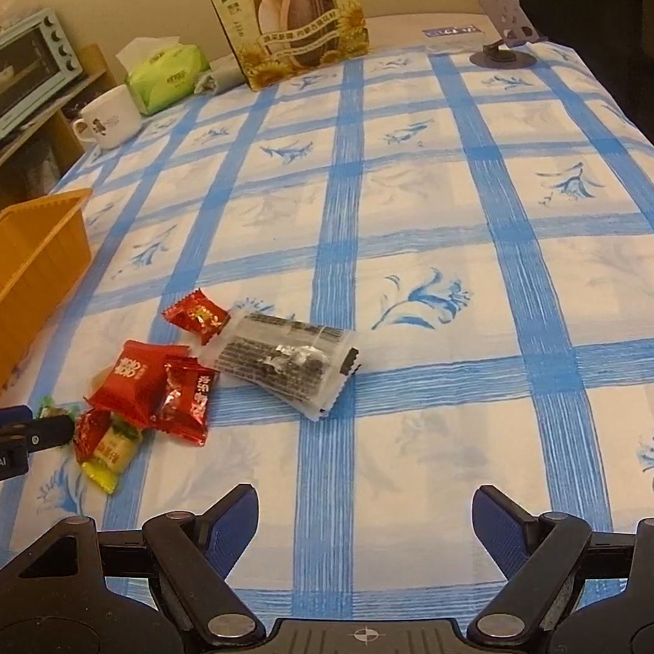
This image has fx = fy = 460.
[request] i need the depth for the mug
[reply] 522 millimetres
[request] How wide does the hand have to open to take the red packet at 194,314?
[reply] 24 millimetres
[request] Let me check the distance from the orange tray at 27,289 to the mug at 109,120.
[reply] 392 millimetres
